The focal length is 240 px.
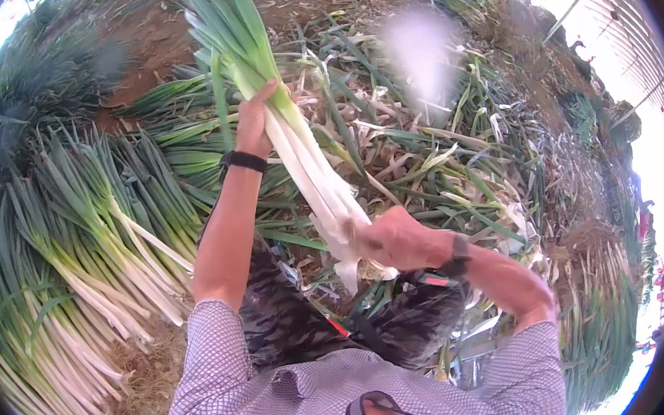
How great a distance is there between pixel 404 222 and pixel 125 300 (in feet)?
2.472

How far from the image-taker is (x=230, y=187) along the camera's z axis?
1.098ft

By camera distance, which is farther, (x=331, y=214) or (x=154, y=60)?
(x=154, y=60)

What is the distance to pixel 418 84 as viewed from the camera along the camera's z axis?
1.131m

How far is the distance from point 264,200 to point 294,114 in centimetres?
53.1

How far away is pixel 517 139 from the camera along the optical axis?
3.759 feet

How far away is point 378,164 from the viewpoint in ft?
3.101

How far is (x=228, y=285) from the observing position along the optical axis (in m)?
0.307

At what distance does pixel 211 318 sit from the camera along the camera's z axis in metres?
0.242

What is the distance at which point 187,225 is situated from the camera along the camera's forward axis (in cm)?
74.7

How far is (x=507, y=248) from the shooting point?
67.7 centimetres

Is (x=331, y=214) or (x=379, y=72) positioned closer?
(x=331, y=214)

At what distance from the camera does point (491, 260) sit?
28.6cm

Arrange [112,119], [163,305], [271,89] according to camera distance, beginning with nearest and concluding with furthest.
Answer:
[271,89]
[163,305]
[112,119]

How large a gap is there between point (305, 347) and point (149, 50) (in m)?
1.659

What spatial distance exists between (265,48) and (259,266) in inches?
14.81

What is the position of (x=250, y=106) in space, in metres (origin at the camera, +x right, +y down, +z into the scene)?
(-0.122, -0.152, 0.331)

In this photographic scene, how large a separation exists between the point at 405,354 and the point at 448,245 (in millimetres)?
315

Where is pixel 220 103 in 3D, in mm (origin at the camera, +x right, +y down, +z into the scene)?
(-233, -217, 440)

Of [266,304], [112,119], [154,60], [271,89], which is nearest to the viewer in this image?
[271,89]

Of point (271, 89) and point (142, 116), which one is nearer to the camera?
point (271, 89)

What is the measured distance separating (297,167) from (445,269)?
0.266 m

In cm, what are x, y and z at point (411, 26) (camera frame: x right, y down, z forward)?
(65.1, -139.3, 144.0)
